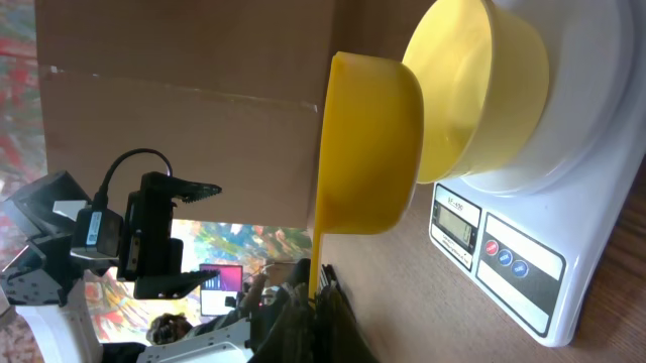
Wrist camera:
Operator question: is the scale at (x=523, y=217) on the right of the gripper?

yes

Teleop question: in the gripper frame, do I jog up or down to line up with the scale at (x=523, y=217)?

The gripper should go down.

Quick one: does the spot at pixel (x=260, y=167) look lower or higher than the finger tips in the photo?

The spot at pixel (x=260, y=167) is higher in the photo.

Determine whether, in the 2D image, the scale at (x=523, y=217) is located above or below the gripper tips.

The scale at (x=523, y=217) appears above the gripper tips in the 2D image.

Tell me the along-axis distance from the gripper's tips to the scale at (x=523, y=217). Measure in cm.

About 10.8 cm, forward only.

